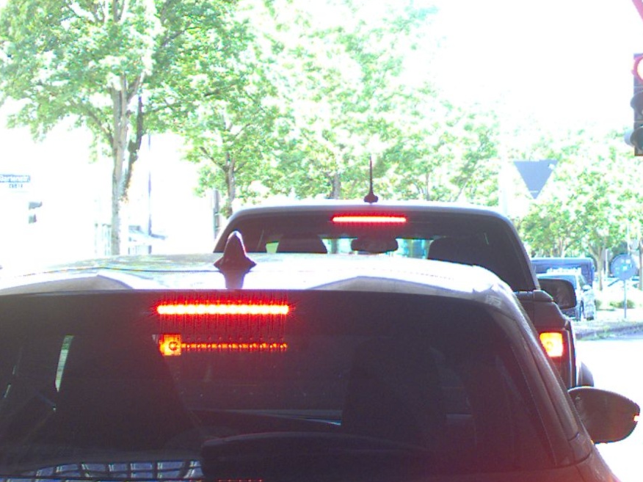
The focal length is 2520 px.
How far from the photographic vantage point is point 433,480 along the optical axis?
4446mm

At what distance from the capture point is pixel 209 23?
59.8 meters

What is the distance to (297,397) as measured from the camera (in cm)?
470

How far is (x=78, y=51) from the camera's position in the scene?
5439 centimetres

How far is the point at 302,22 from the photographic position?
222ft

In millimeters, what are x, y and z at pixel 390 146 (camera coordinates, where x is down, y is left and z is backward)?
(-2917, -2143, -78124)

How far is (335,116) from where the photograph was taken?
221 feet

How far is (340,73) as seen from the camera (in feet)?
223

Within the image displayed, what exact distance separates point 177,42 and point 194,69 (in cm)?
255

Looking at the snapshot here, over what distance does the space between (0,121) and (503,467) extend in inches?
2106

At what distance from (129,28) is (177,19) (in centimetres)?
195

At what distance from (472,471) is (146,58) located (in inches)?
1956

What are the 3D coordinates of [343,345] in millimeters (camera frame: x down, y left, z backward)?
(195, -41, -4721)

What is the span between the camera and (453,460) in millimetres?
4481

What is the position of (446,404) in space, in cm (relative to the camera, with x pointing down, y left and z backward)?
(30, -23, -469)

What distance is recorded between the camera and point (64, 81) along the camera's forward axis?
58701mm
